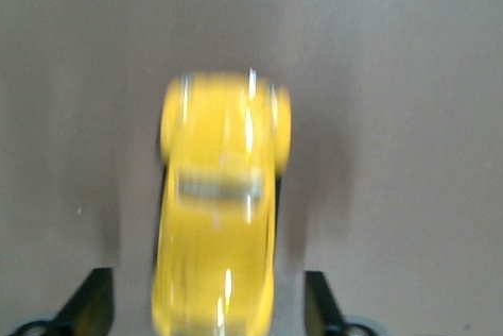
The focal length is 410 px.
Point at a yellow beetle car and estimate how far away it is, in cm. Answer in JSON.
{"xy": [225, 123], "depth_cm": 13.4}
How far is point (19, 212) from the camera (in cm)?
16.5
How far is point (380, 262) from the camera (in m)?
0.167
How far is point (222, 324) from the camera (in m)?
0.129
